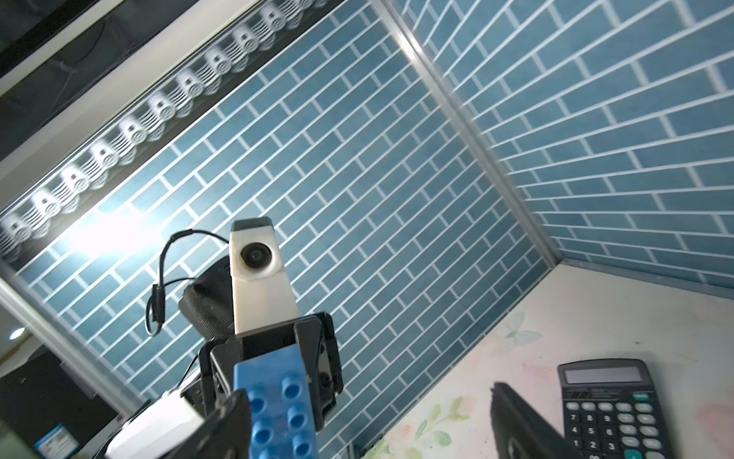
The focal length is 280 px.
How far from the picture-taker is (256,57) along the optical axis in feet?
2.279

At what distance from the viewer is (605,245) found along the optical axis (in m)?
0.642

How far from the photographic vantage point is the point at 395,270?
0.764 m

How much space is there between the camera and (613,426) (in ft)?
1.313

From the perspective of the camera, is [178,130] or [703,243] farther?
[178,130]

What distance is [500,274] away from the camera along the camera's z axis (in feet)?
2.648

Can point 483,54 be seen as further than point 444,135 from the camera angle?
No

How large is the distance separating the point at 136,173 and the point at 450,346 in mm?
892

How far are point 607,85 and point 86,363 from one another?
1148mm

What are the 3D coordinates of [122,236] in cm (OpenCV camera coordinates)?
(-57.8, 1.6, 66.9)

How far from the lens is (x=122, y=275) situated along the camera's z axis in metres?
0.672

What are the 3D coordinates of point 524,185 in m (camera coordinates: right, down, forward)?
(0.404, -0.103, 0.740)

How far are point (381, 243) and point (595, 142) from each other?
1.547 feet

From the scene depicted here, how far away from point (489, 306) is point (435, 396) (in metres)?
0.274

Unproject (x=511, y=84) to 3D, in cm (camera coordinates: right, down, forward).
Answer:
(28.3, -26.4, 56.9)

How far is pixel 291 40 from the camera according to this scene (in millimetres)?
704

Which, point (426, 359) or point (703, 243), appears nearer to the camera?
point (703, 243)

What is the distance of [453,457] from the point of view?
0.538 meters

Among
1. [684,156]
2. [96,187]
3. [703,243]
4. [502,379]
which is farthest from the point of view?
[96,187]

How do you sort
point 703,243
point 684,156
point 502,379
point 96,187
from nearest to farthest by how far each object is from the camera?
point 684,156 < point 703,243 < point 502,379 < point 96,187

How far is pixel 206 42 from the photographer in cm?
67.9

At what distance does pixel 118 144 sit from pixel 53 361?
50.3 cm

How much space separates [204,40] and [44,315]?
700 millimetres
